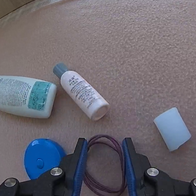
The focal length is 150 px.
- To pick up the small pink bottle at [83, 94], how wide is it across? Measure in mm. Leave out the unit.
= 21
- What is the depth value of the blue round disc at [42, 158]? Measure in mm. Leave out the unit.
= 133
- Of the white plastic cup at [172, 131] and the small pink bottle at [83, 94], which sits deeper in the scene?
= small pink bottle
